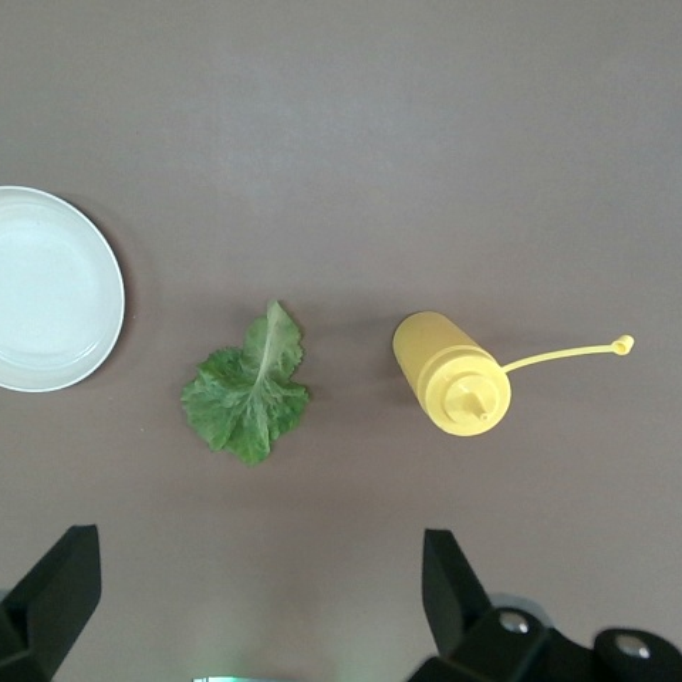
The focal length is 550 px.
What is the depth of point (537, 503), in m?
0.59
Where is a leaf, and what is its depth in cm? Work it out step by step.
Position in the image: (240, 401)
Edge pixels: (202, 437), (302, 350)
Apparent span = √((302 - 202)² + (437 - 350)²) = 133 px
Physical span ≈ 13.9 cm
Depth = focal length · physical span / apparent span = 550 · 13.9 / 133 = 57.5 cm
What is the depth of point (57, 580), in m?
0.12
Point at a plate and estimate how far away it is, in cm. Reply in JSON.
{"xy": [20, 280], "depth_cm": 54.0}
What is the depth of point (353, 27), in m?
0.48
